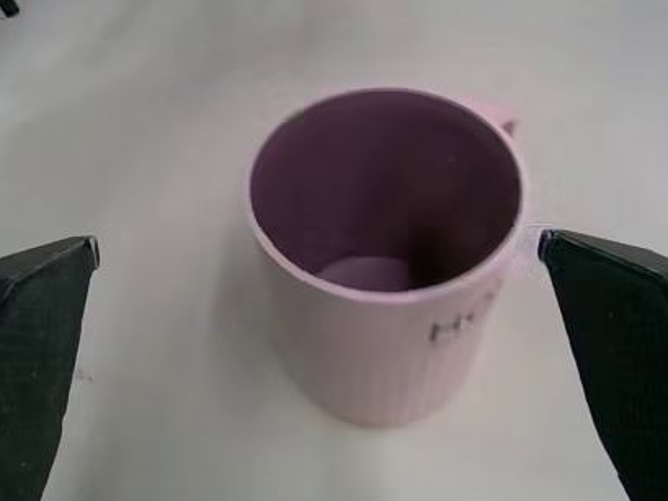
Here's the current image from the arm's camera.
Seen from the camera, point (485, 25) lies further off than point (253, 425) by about 5.1 inches.
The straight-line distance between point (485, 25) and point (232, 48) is 5.8 inches.
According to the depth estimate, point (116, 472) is 9.2 inches from the camera.
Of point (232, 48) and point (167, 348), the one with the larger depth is point (232, 48).
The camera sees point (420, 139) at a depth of 8.6 inches.
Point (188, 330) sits 10.4 inches from the camera.
